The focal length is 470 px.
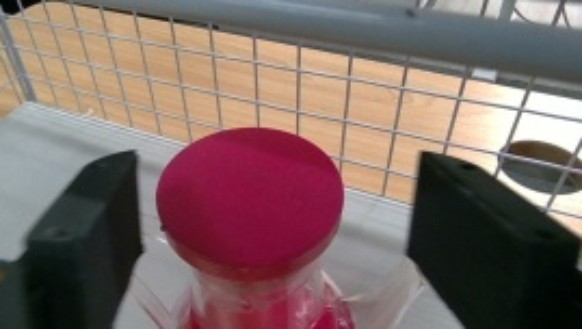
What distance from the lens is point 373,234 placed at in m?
0.249

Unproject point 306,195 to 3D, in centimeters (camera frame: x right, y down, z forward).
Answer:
(0.3, 0.7, 10.6)

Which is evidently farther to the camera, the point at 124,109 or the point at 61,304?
the point at 124,109

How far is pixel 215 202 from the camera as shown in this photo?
10.5cm

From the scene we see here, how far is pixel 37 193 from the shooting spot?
0.272 m

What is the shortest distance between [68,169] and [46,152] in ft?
0.091

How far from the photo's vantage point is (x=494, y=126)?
1.127 ft

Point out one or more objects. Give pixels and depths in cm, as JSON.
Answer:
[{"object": "red hourglass", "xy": [254, 267], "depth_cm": 8.4}]

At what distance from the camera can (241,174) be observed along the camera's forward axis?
0.111 metres

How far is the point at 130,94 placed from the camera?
0.384m

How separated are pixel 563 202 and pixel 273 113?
0.631ft

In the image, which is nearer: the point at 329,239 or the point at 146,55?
the point at 329,239

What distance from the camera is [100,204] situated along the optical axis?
0.245ft

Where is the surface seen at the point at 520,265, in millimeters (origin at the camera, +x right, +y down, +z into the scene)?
(32, 14, 70)

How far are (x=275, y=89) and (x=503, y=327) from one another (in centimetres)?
32.8

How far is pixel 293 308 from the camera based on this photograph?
0.098 meters

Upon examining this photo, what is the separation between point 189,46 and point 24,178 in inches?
8.63

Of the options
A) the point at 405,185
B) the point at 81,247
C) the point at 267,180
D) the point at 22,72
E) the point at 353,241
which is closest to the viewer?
the point at 81,247
